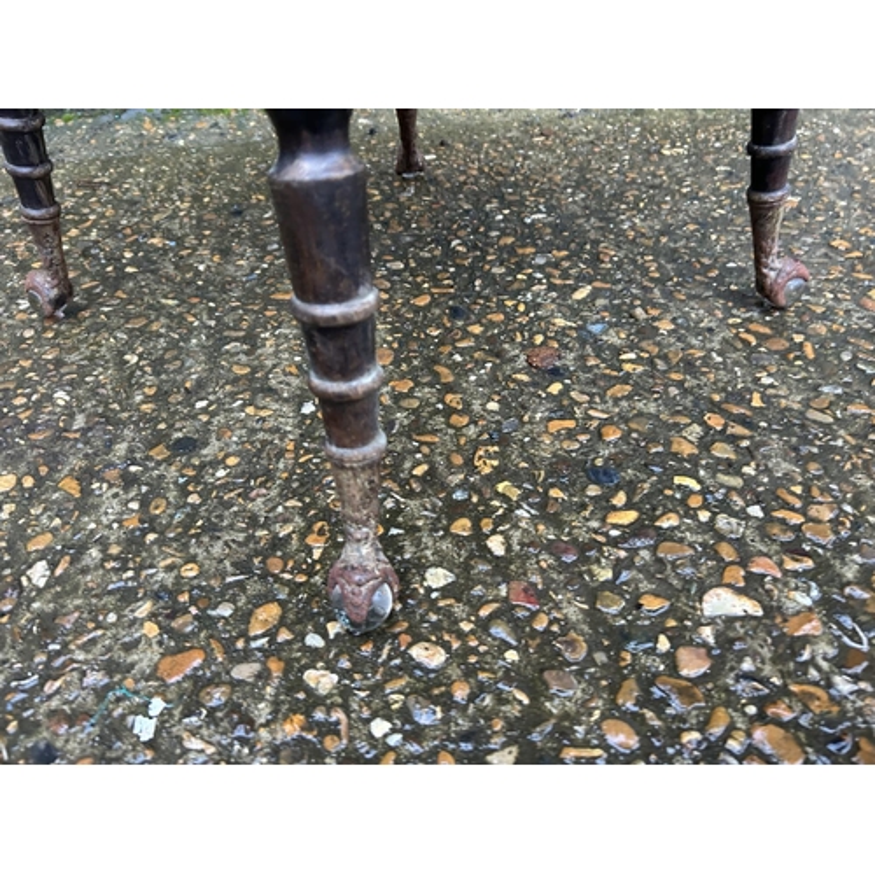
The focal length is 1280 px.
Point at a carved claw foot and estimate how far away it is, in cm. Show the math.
Pixel: (363, 587)
Edges: (361, 634), (371, 536)
Apparent span = √((371 - 361)² + (634 - 536)²) = 99 px
Physical span ≈ 5.5 cm
Depth = focal length × physical span / apparent span = 1280 × 5.5 / 99 = 71.1 cm
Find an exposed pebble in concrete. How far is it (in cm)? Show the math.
Pixel: (728, 604)
Edges: (702, 599), (762, 608)
Apparent span = √((762 - 702)² + (608 - 599)²) = 61 px
Physical span ≈ 3.4 cm
Depth = focal length × physical span / apparent span = 1280 × 3.4 / 61 = 71.3 cm
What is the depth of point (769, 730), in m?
0.66
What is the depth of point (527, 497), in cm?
80.4
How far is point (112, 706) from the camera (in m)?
0.69
